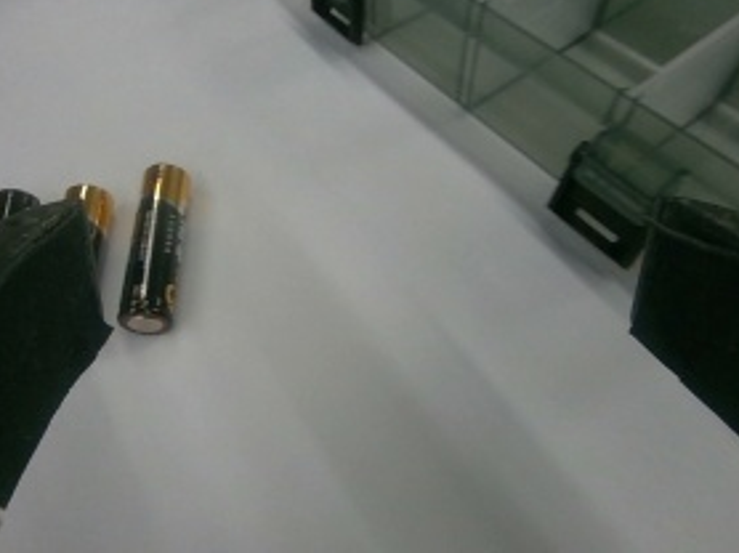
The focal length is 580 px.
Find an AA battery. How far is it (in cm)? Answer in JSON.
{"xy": [147, 315], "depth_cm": 14.7}
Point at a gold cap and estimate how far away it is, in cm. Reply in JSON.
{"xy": [166, 176], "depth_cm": 16.8}
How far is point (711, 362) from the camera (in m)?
0.075
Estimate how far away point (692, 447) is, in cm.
12.7
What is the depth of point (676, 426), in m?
0.129
